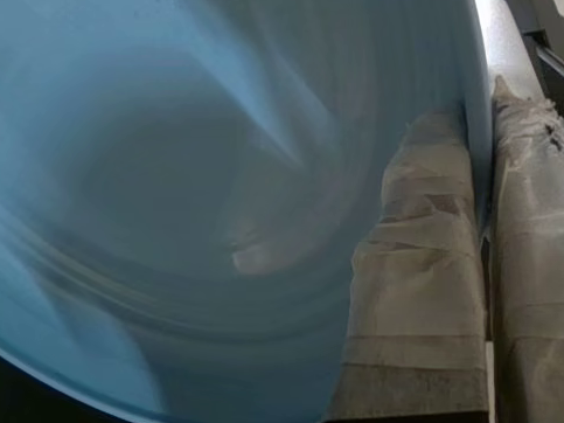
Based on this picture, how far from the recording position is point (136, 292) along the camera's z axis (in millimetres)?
221

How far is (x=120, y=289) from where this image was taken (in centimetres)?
22.2

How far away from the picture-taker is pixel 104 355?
22.1 centimetres

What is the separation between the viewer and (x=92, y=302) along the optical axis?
224 mm

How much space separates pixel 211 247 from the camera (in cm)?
20.9

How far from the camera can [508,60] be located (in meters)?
0.429

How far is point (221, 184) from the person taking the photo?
201 mm

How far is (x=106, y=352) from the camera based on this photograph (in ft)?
0.727

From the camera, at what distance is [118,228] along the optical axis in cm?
21.9
